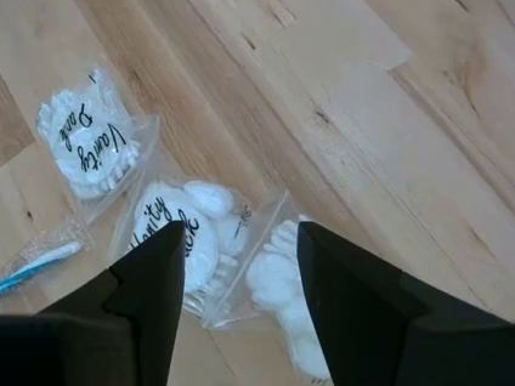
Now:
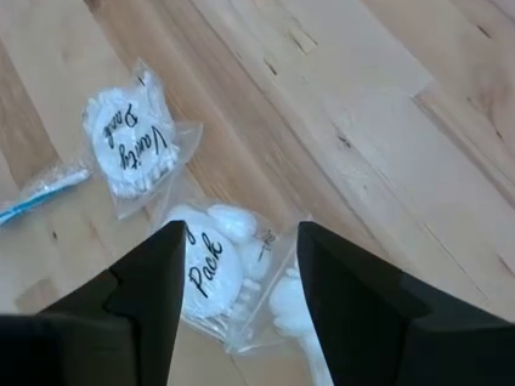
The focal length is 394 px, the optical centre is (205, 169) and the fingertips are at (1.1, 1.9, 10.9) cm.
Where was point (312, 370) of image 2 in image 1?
[289, 345]
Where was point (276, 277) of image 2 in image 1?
[253, 252]
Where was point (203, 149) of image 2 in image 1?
[180, 126]
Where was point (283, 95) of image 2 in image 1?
[261, 70]
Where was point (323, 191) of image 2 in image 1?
[301, 166]
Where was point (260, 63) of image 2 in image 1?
[238, 38]
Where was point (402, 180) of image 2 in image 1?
[380, 155]
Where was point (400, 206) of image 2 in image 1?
[377, 182]
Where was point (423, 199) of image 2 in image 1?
[399, 174]
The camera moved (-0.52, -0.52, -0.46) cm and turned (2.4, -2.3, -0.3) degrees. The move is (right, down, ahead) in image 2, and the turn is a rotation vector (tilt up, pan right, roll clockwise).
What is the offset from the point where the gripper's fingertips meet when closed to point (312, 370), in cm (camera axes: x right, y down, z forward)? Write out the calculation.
Match in image 1: (289, 345)
Lens distortion: small
Corrected for the turn = (289, 345) rotated by (-2.4, 2.3, 0.3) degrees = (307, 367)
Shift in x = 307 − 312 = -5 px, too small to triangulate
Depth ≈ 23.2 cm
Right of the camera ≈ 6.4 cm
Down from the camera ≈ 12.0 cm
Offset = (right, down, depth) − fingertips = (6.4, 12.0, 23.2) − (1.1, 1.9, 10.9) = (5.3, 10.1, 12.3) cm
Between the fingers? no
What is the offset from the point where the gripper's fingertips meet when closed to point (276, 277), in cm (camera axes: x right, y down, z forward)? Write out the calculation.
Match in image 1: (253, 252)
Lens distortion: small
Corrected for the turn = (253, 252) rotated by (-2.4, 2.3, 0.3) degrees = (269, 270)
Shift in x = 269 − 276 = -7 px, too small to triangulate
Depth ≈ 24.9 cm
Right of the camera = (x − centre x) × depth / focal length = (276 − 205) × 24.9 / 394 = 4.5 cm
Down from the camera = (y − centre y) × depth / focal length = (277 − 169) × 24.9 / 394 = 6.8 cm
Offset = (right, down, depth) − fingertips = (4.5, 6.8, 24.9) − (1.1, 1.9, 10.9) = (3.4, 4.9, 14.0) cm
Between the fingers? no
